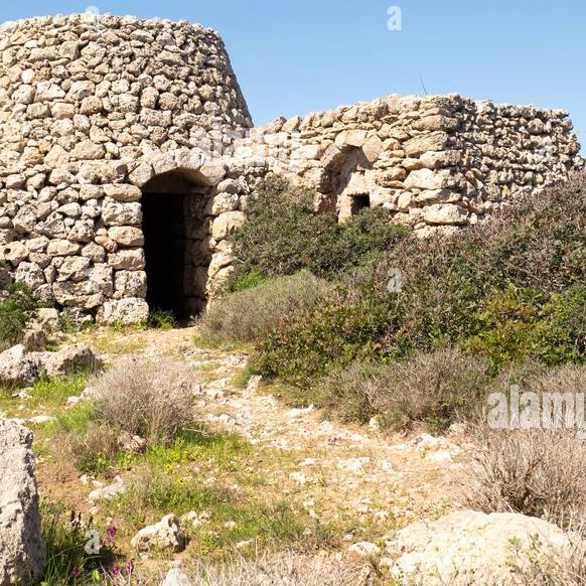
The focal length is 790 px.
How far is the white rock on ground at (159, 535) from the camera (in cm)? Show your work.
Edges: (131, 539), (187, 539)
Real size ~ 32.1 cm
Apparent size = 187 - 131 = 56 px
Depth = focal length * real size / apparent size = 790 * 32.1 / 56 = 452.8 cm
